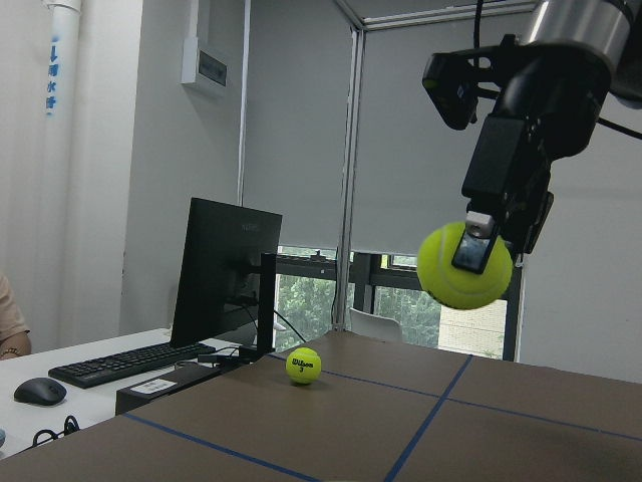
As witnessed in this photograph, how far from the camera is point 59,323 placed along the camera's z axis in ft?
7.84

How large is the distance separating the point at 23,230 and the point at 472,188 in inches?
100.89

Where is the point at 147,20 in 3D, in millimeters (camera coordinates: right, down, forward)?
(-846, -1087, 2271)

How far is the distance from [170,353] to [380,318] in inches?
41.63

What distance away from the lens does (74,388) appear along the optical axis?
1054 mm

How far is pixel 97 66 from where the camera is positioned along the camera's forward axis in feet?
7.58

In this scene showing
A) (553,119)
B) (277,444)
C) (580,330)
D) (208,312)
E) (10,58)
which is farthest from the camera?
(10,58)

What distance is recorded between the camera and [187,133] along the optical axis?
100.75 inches

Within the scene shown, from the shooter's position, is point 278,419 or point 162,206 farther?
point 162,206

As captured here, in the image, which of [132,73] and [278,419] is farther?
[132,73]

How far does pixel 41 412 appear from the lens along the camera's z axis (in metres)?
0.92

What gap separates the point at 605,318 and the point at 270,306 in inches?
64.05

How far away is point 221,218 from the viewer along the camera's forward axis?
1.06 metres

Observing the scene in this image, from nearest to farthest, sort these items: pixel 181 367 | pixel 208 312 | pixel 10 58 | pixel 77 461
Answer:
pixel 77 461 < pixel 208 312 < pixel 181 367 < pixel 10 58

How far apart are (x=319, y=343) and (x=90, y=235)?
159.9 centimetres

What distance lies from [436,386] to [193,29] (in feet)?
7.62

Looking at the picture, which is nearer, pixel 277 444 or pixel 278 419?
pixel 277 444

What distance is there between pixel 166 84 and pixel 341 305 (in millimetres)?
1666

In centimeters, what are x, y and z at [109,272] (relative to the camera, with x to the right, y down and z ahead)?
(-102.0, 14.3, 224.9)

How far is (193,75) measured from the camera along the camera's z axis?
98.55 inches

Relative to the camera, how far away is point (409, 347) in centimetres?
125.3

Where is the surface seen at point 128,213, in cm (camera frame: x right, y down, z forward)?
(-91.8, -14.1, 222.6)

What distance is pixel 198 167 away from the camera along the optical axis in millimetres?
2657
